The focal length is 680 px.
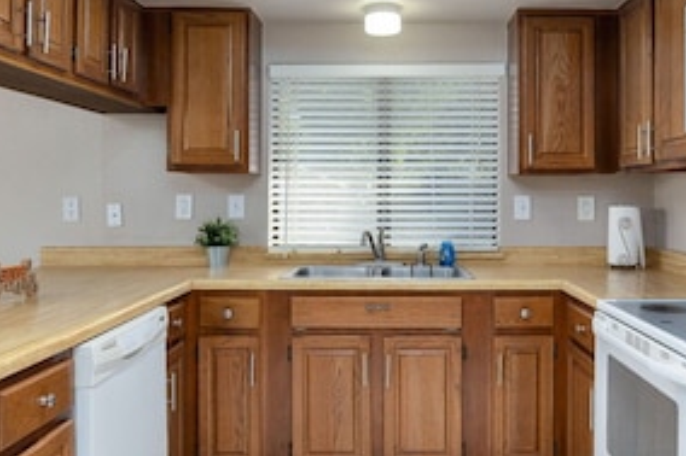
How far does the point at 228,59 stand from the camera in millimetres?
3142

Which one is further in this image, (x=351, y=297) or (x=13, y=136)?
(x=13, y=136)

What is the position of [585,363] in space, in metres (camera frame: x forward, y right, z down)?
(2.48, 0.91, 0.50)

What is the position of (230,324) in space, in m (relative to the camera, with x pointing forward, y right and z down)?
(2.88, -0.45, 0.39)

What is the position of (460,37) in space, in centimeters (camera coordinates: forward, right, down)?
(334, 60, -96)

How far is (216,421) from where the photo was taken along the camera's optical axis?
2.90m

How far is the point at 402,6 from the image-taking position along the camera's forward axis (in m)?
3.07

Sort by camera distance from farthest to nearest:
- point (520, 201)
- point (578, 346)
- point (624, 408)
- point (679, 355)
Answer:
point (520, 201) → point (578, 346) → point (624, 408) → point (679, 355)

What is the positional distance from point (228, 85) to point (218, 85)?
4cm

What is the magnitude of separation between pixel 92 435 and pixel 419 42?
2.32 meters

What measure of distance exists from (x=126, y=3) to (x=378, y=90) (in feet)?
3.97

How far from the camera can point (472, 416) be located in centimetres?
282

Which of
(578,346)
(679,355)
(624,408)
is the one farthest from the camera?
(578,346)

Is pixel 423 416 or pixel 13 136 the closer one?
pixel 423 416

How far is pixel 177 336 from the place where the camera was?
9.03ft

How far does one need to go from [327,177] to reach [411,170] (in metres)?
0.43

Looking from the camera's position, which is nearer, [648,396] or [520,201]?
[648,396]

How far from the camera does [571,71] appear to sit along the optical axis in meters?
3.01

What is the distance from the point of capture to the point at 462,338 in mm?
2804

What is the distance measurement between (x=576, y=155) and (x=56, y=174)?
2.47m

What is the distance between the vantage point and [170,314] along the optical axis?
2.67m

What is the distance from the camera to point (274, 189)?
345cm

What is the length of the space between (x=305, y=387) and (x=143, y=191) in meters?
1.30
